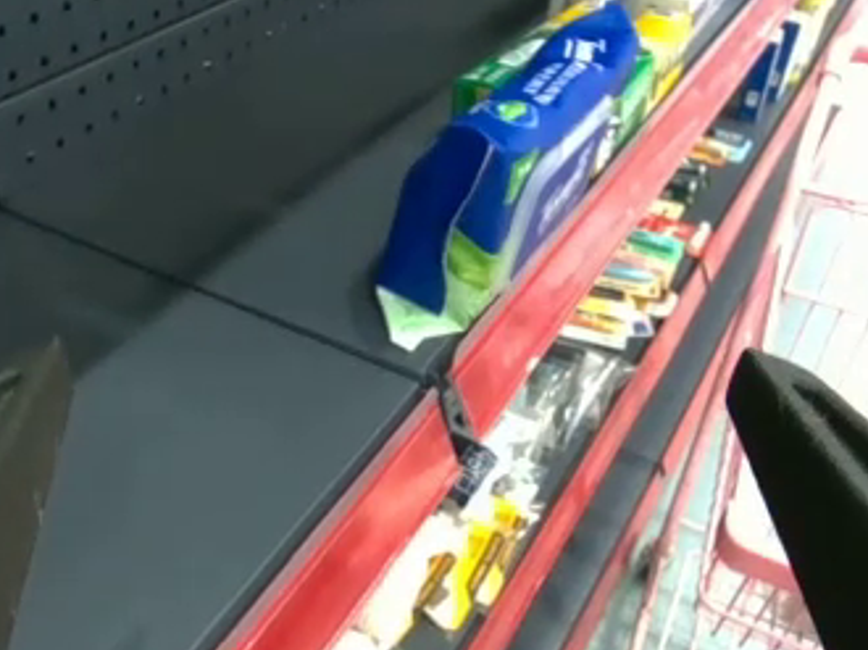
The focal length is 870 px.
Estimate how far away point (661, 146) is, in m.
0.610
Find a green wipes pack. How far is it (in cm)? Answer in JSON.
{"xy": [495, 185], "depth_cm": 35.7}
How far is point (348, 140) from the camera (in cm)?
57.3
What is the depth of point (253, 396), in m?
0.395
